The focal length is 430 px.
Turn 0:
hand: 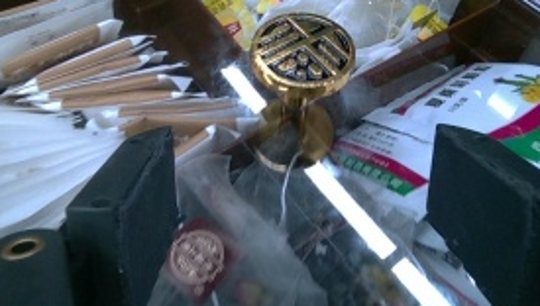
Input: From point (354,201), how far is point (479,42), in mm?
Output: roughly 135 millimeters
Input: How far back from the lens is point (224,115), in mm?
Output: roughly 154 millimeters
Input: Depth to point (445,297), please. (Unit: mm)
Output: roughly 126 millimeters
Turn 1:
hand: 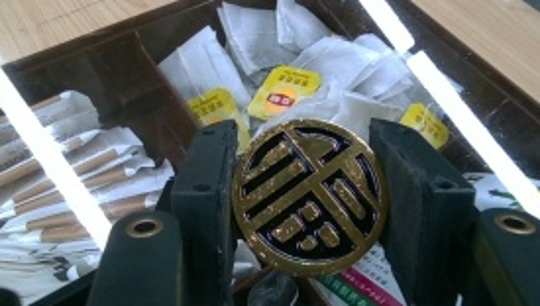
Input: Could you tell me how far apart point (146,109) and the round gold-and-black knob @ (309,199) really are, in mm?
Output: roughly 154 millimeters
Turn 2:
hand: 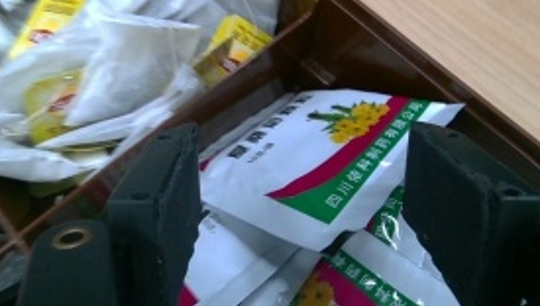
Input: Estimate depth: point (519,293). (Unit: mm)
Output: roughly 74 millimeters
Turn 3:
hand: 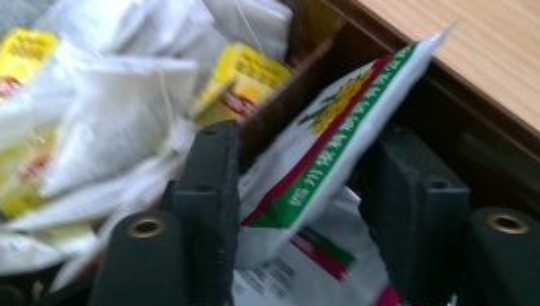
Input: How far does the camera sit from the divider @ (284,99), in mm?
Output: roughly 112 millimeters
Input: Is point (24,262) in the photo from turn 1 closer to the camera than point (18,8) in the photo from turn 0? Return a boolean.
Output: true
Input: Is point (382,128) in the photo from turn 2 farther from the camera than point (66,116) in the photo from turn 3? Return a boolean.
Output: true
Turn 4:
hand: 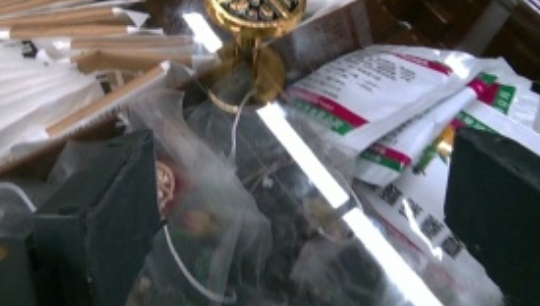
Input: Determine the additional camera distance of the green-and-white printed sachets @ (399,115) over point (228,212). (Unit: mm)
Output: roughly 33 millimeters
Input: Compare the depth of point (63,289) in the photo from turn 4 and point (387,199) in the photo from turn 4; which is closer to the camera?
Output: point (63,289) in the photo from turn 4
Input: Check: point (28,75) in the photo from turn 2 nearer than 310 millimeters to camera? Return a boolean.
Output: true
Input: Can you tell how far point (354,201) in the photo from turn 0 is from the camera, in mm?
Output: roughly 137 millimeters
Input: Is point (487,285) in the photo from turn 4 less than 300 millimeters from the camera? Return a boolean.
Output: true
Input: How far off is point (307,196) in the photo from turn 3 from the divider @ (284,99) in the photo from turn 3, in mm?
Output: roughly 35 millimeters
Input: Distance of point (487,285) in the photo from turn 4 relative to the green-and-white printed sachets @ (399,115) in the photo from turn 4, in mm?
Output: roughly 65 millimeters
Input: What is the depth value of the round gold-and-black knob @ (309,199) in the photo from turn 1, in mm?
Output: roughly 89 millimeters
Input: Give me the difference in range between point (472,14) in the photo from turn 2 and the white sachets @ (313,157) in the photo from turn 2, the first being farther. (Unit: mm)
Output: roughly 82 millimeters
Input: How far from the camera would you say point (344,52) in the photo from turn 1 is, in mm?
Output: roughly 206 millimeters
